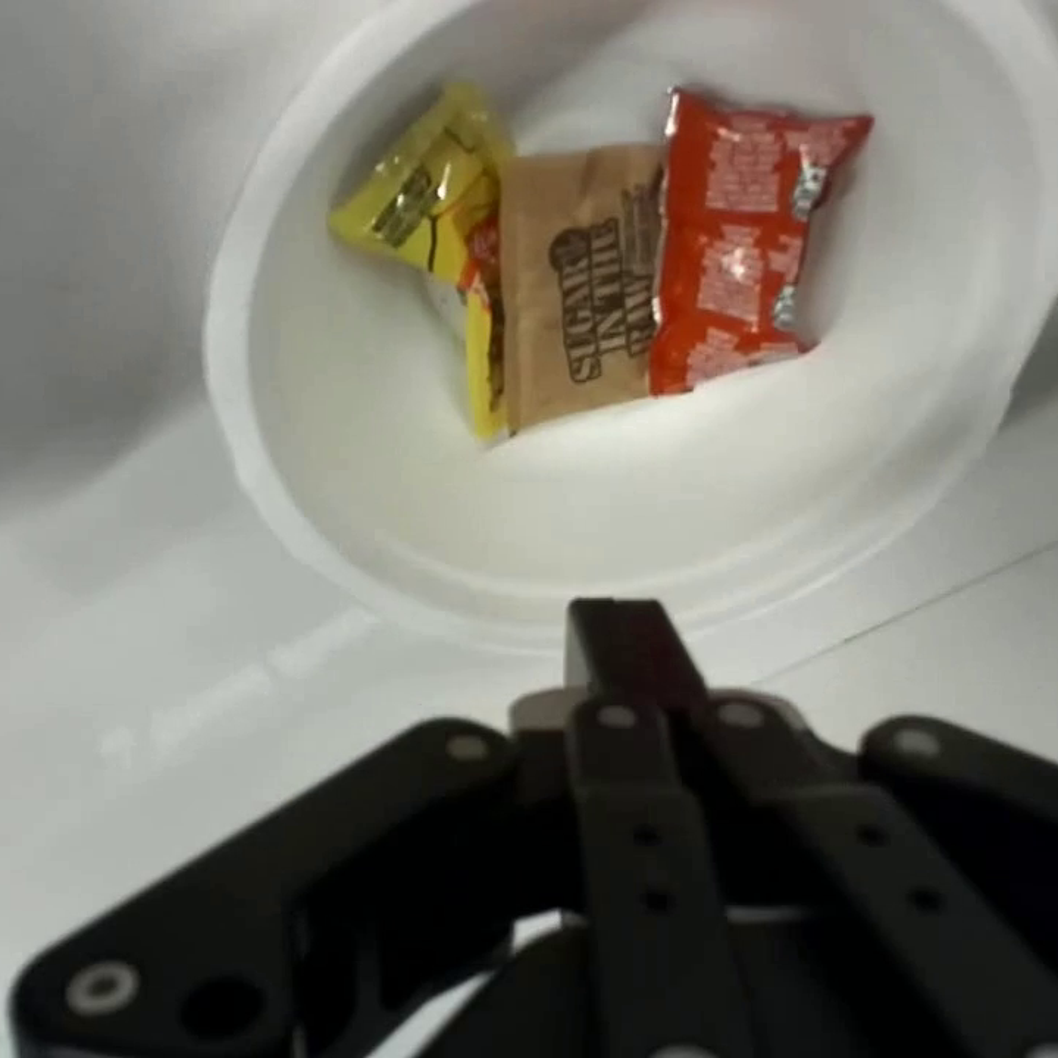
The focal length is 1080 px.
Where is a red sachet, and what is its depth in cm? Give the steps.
Location: (757, 159)
Endpoints: (735, 370), (772, 112)
Span in the image = √((772 - 735)² + (370 - 112)²) = 261 px
Physical span ≈ 5.4 cm
Depth = focal length · physical span / span in the image = 1080 · 5.4 / 261 = 22.3 cm
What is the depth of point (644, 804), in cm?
10.2
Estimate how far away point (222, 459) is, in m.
0.26
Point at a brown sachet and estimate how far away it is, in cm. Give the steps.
Location: (581, 225)
Endpoints: (577, 412), (583, 153)
Span in the image = √((583 - 577)² + (412 - 153)²) = 259 px
Physical span ≈ 5.6 cm
Depth = focal length · physical span / span in the image = 1080 · 5.6 / 259 = 23.4 cm
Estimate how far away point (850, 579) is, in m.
0.31
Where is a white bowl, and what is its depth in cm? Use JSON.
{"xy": [706, 497], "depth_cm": 24.4}
